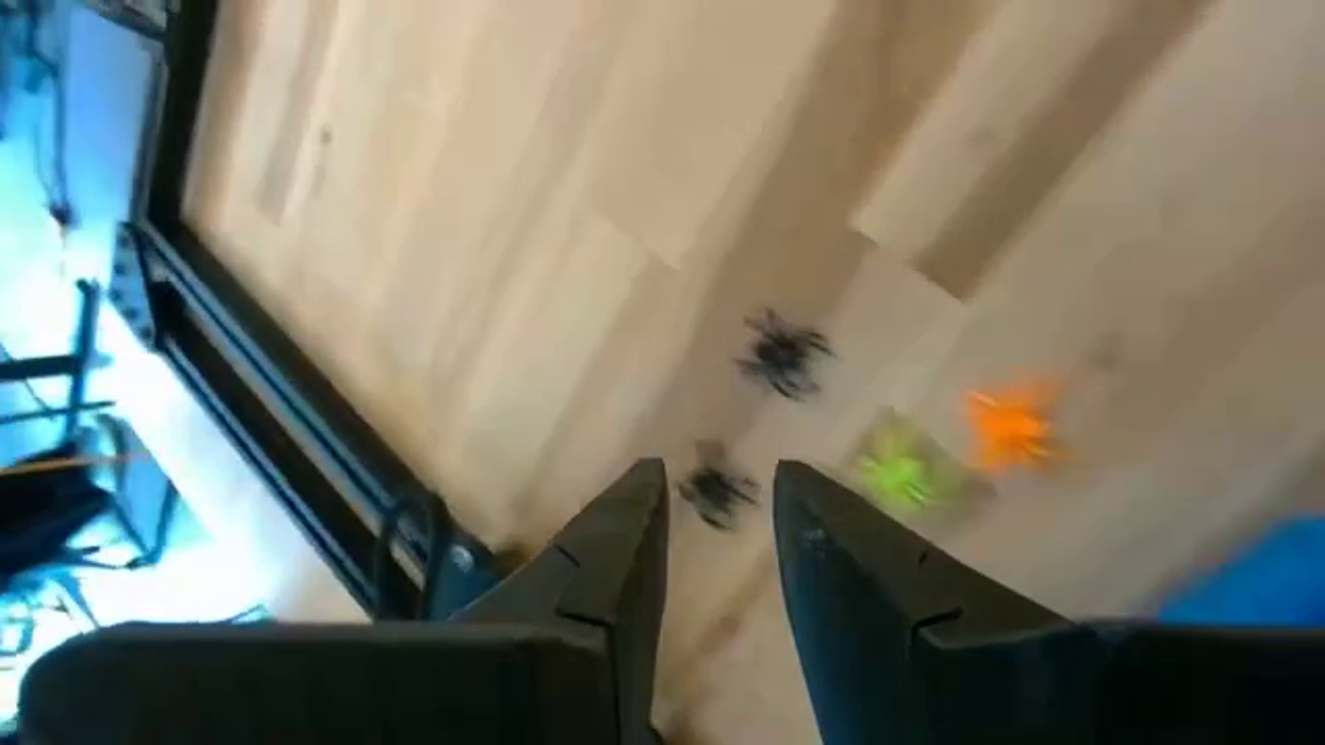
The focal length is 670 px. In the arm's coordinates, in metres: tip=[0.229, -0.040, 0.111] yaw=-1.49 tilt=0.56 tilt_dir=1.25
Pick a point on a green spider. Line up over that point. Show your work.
Green spider: at (901, 470)
Where the gripper would land: (893, 389)
Offset right in the image ≈ 0.004 m
Offset up in the image ≈ -0.027 m
Image right, in the arm's axes = (cos(yaw), sin(yaw)) = (cos(-1.49), sin(-1.49)) = (0.081, -0.997)
Image up, in the arm's axes = (-sin(yaw), cos(yaw)) = (0.997, 0.081)
Move = offset right × image right + offset up × image up = 0.004 × (0.081, -0.997) + (-0.027) × (0.997, 0.081) = (-0.027, -0.006) m
New position = tip + move = (0.229, -0.040) + (-0.027, -0.006) = (0.202, -0.046) m
Distance to move = √((-0.027)² + (-0.006)²) = 0.028 m
Already lined up (within 0.02 m)? 0.028 ≥ 0.02, so no
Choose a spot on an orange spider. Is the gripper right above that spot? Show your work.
Orange spider: at (1013, 423)
Where the gripper would land: (893, 389)
Offset right in the image ≈ 0.035 m
Offset up in the image ≈ -0.008 m
Image right, in the arm's axes = (cos(yaw), sin(yaw)) = (cos(-1.49), sin(-1.49)) = (0.081, -0.997)
Image up, in the arm's axes = (-sin(yaw), cos(yaw)) = (0.997, 0.081)
Move = offset right × image right + offset up × image up = 0.035 × (0.081, -0.997) + (-0.008) × (0.997, 0.081) = (-0.005, -0.036) m
New position = tip + move = (0.229, -0.040) + (-0.005, -0.036) = (0.224, -0.076) m
Distance to move = √((-0.005)² + (-0.036)²) = 0.036 m
Lined up (within 0.02 m)? 0.036 ≥ 0.02, so no
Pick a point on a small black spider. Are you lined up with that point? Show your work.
Small black spider: at (719, 493)
Where the gripper would land: (893, 389)
Offset right in the image ≈ -0.062 m
Offset up in the image ≈ -0.045 m
Image right, in the arm's axes = (cos(yaw), sin(yaw)) = (cos(-1.49), sin(-1.49)) = (0.081, -0.997)
Image up, in the arm's axes = (-sin(yaw), cos(yaw)) = (0.997, 0.081)
Move = offset right × image right + offset up × image up = -0.062 × (0.081, -0.997) + (-0.045) × (0.997, 0.081) = (-0.050, 0.058) m
New position = tip + move = (0.229, -0.040) + (-0.050, 0.058) = (0.179, 0.018) m
Distance to move = √((-0.050)² + 0.058²) = 0.077 m
Lined up (within 0.02 m)? 0.077 ≥ 0.02, so no
